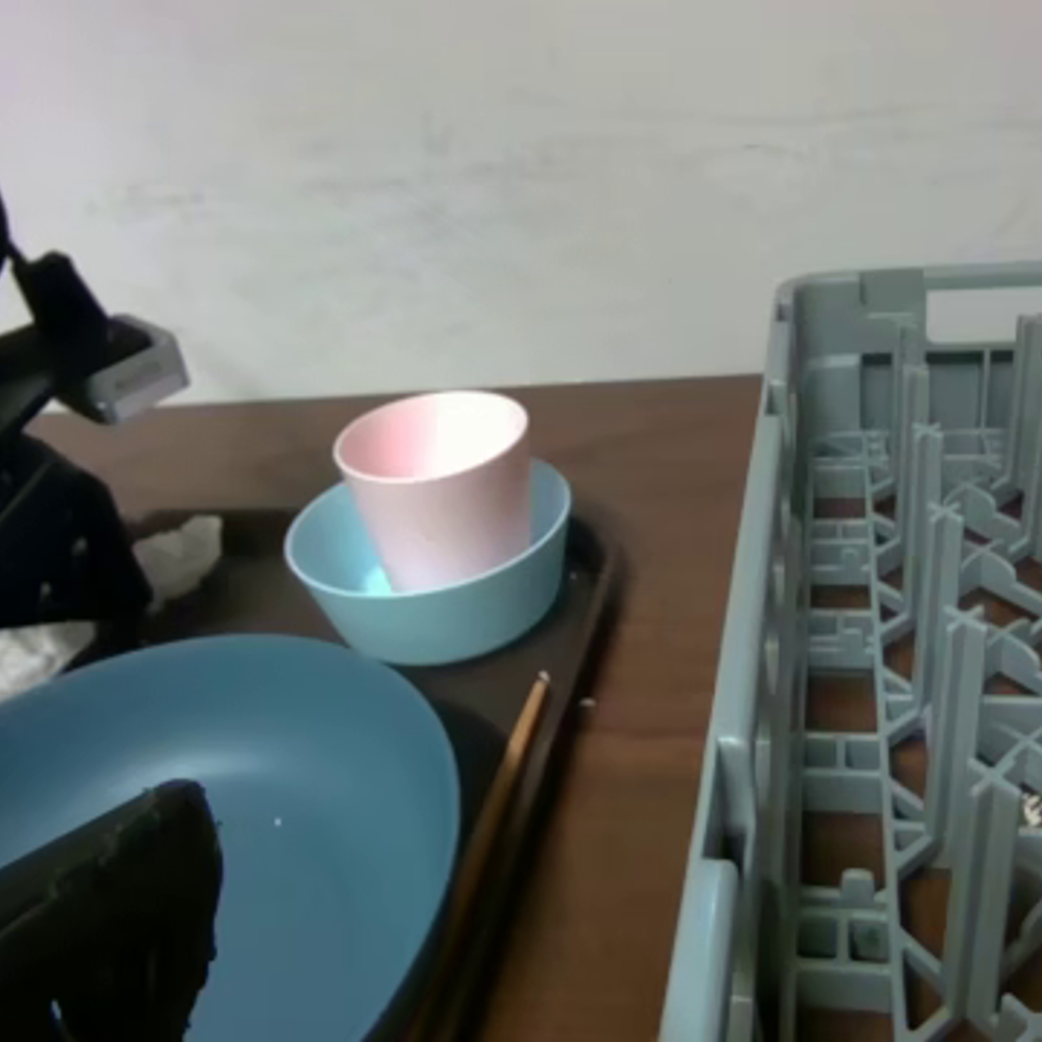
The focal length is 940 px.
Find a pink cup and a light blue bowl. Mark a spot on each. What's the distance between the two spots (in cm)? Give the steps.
Pink cup: pixel (467, 479), depth ≈ 34.3 cm
Light blue bowl: pixel (426, 626), depth ≈ 36.0 cm
Offset in the image plane ≈ 5.9 cm
Depth offset = 36.0 − 34.3 = 1.7 cm
Straight-line distance = √(offset in the image plane² + depth offset²) = √(5.9² + 1.7²) = 6.1 cm
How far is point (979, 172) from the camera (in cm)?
53.9
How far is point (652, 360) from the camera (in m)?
0.615
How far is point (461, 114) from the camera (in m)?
0.551
